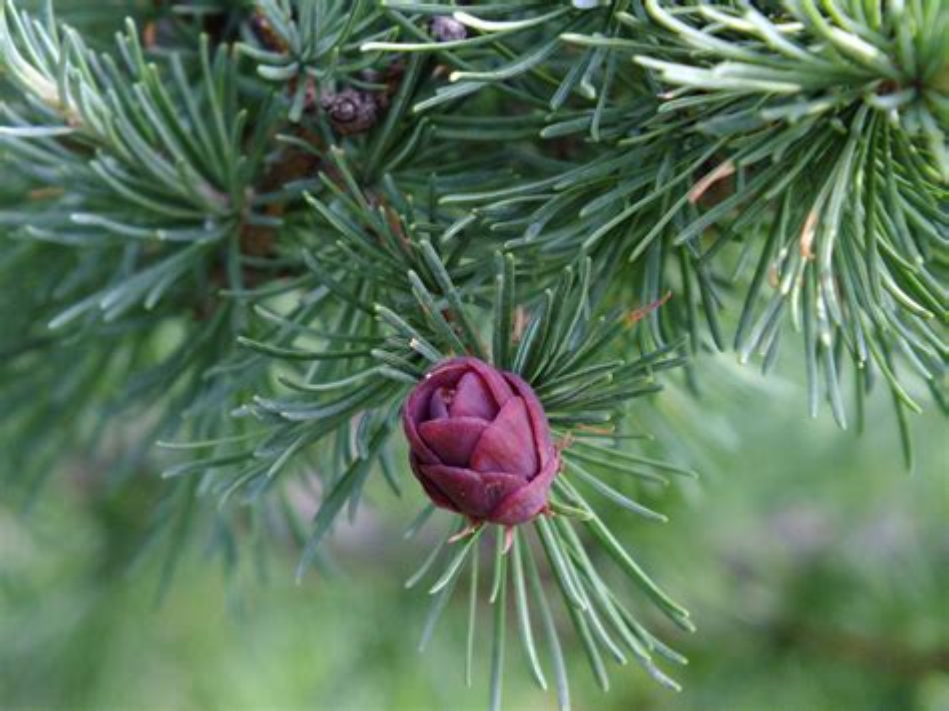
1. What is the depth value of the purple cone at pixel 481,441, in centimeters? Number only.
17.3
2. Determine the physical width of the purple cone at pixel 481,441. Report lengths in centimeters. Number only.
1.3
